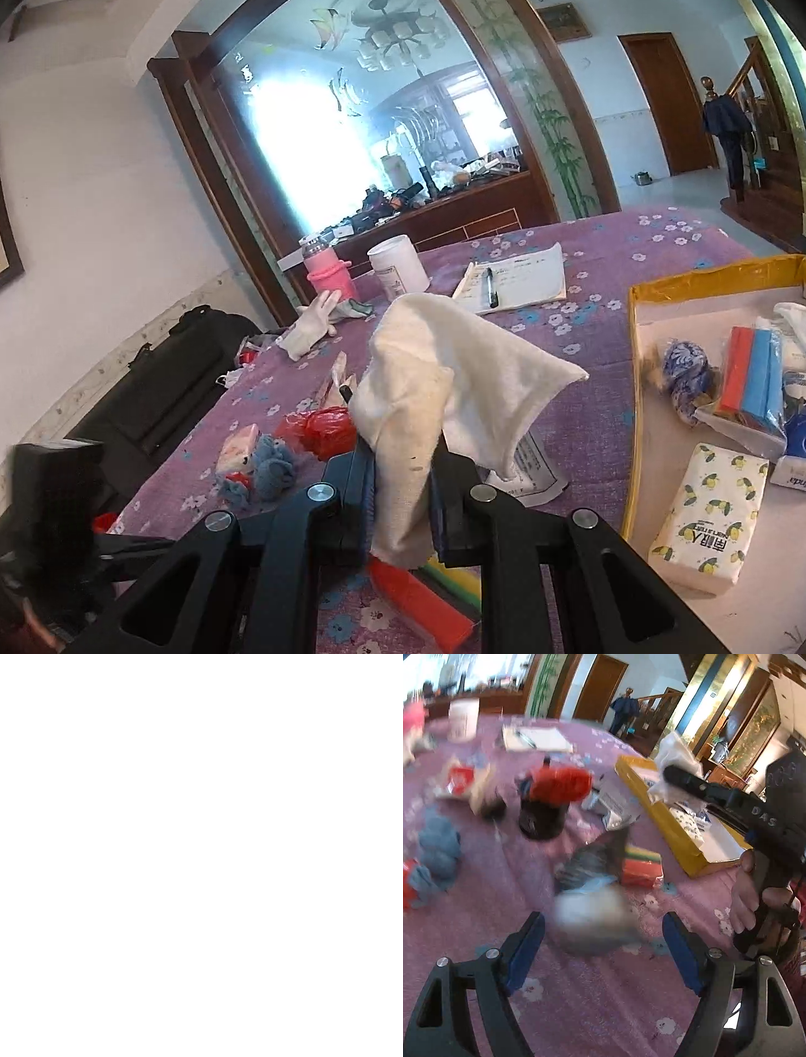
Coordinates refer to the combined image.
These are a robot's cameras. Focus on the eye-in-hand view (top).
Operator: The white jar located at 400,275 — depth? A rough figure will do. Don't use digits.
Robot: Sixty centimetres.
Operator: Could you estimate how far the yellow box located at 671,454 is from the camera? A rough figure will do. Don't use digits.
Robot: Fifteen centimetres.
Operator: Which lies at the greater depth: the pink bottle located at 332,277 or the pen located at 491,289?
Robot: The pink bottle.
